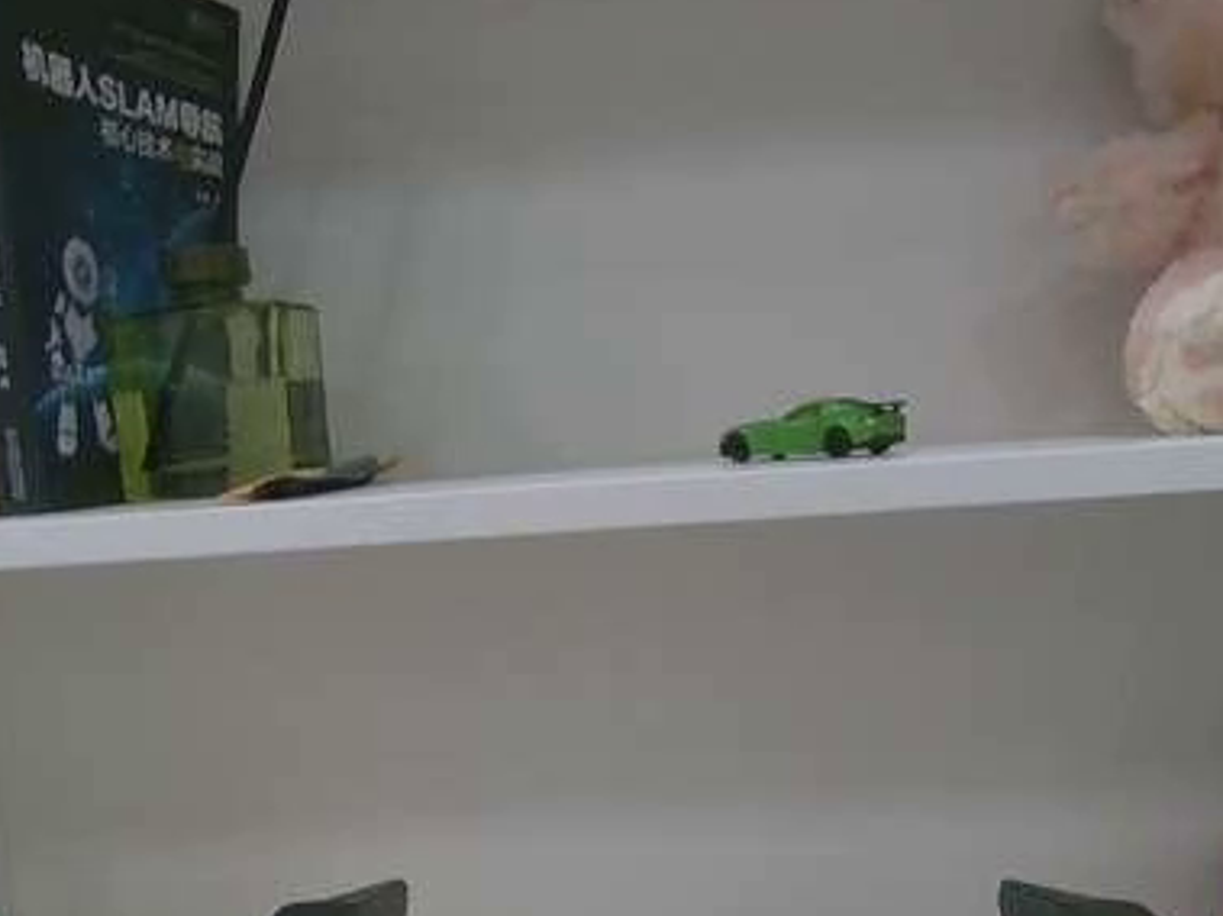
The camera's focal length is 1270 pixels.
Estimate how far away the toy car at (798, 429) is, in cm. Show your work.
True span ≈ 7.8 cm
Endpoints: (723, 433), (903, 425)
Span in the image = √((903 − 723)² + (433 − 425)²) = 180 px
Depth = focal length × true span / span in the image = 1270 × 7.8 / 180 = 55.0 cm
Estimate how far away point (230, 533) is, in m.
0.485
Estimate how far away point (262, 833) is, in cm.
76.1
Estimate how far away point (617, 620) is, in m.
0.724
